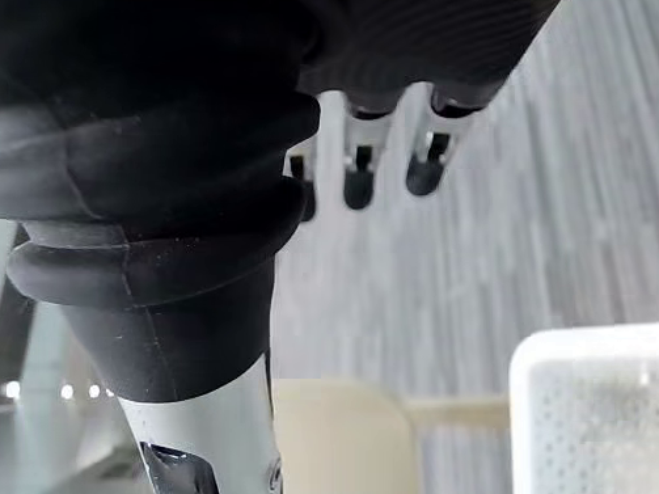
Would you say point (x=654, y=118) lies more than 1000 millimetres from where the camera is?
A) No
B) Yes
A
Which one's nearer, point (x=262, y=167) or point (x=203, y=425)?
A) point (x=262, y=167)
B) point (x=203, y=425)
A
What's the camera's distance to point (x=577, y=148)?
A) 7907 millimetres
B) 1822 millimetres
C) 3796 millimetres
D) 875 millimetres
D
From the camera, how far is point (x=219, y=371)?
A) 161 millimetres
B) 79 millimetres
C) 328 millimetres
B
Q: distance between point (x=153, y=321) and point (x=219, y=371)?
19 millimetres.
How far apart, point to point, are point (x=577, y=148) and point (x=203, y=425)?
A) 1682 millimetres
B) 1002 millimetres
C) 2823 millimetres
B
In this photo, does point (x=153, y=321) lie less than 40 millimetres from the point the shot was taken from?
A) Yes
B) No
B
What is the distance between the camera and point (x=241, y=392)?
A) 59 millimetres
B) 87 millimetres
B
